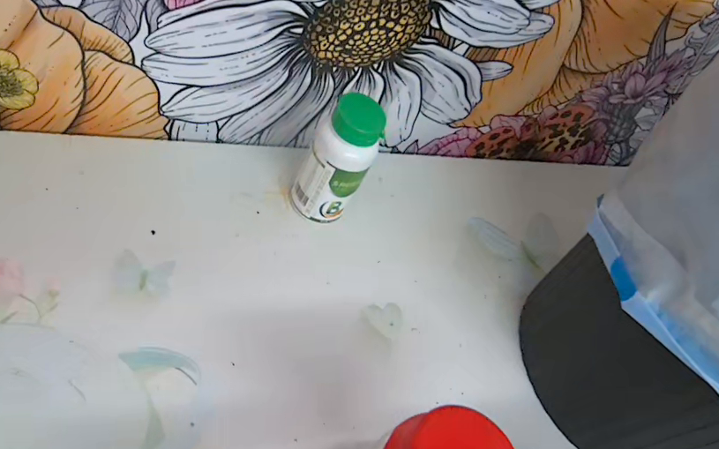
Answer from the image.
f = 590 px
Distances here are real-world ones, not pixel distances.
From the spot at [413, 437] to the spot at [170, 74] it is 12.6 inches.
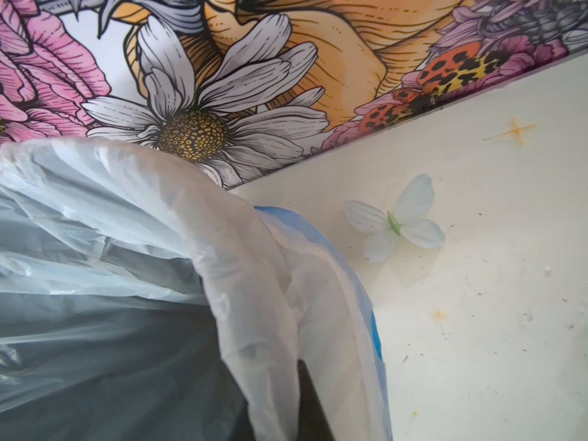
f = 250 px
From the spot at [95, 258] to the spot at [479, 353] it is 13.8 inches.
